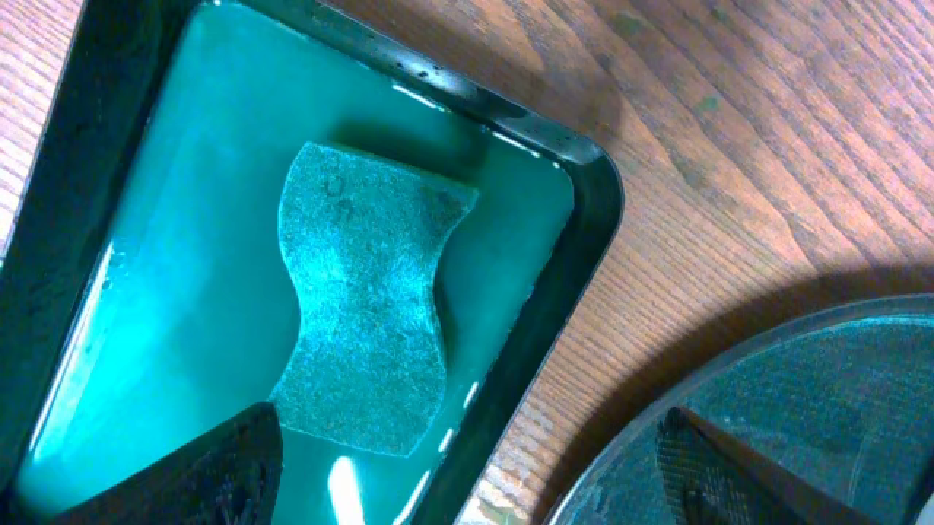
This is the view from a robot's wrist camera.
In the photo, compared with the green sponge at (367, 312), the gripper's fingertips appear lower.
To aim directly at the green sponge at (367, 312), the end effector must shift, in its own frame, down.
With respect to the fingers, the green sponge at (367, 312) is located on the left.
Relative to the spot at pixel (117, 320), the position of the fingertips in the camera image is lower.
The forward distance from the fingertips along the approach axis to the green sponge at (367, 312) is 8.5 cm.
